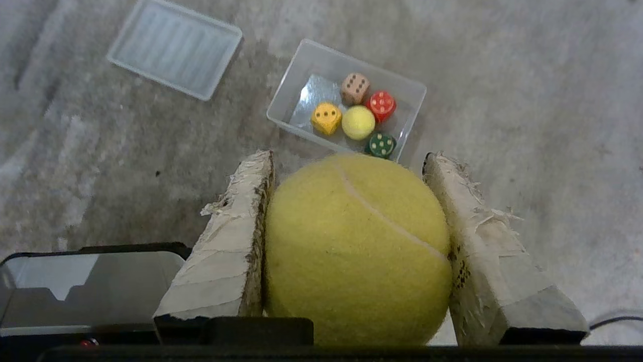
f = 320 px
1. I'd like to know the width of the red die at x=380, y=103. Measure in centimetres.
5.2 centimetres.
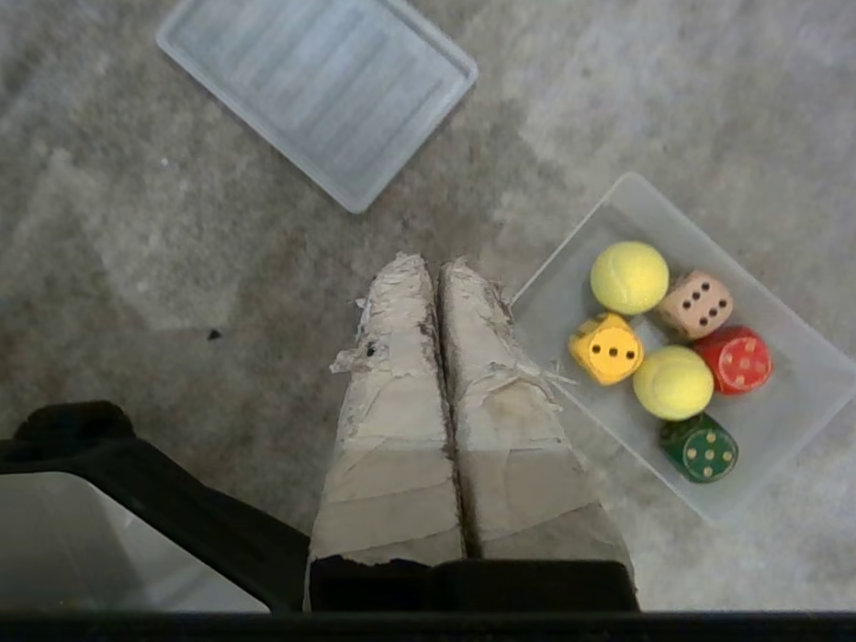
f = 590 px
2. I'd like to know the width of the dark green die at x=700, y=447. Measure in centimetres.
5.8 centimetres.
